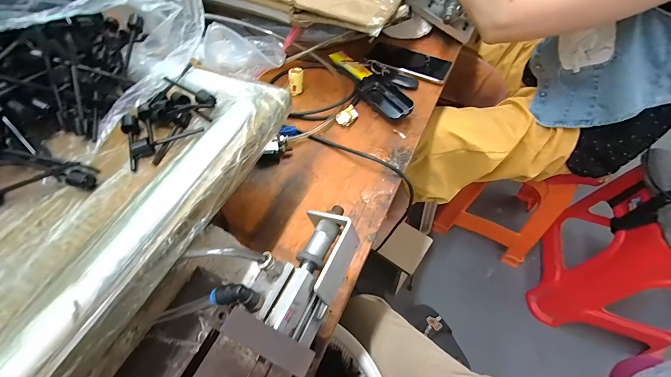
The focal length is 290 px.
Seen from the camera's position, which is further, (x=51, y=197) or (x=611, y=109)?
(x=611, y=109)

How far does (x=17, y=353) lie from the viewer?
0.168 m

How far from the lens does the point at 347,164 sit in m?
0.441

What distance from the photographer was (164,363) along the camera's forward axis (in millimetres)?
248

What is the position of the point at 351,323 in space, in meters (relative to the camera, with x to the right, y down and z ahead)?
(0.029, 0.242, 0.530)

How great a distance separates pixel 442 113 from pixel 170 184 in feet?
1.776

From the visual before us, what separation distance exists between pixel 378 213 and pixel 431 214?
81.7 cm

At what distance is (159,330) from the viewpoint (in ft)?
0.841

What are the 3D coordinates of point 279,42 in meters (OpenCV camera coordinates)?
(-0.112, -0.292, 0.590)

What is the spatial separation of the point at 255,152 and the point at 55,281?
17.4 centimetres

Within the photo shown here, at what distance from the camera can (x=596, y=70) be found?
1.804 ft

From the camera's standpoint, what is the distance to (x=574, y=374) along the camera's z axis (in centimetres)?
90.1

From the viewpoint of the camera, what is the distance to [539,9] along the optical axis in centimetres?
46.0

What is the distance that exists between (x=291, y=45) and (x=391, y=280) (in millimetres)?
793

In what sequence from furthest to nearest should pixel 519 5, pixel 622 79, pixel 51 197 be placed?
pixel 622 79 > pixel 519 5 > pixel 51 197

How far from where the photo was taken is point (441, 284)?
105.6 centimetres

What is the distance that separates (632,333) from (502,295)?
0.330 metres

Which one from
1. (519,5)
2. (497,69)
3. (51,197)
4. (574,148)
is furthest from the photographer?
(497,69)

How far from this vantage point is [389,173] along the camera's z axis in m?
0.433

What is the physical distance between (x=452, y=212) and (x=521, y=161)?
1.492 feet

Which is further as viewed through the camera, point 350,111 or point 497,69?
point 497,69

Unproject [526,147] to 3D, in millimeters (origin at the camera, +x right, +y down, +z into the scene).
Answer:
(404, -87, 624)

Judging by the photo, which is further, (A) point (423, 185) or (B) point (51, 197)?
(A) point (423, 185)
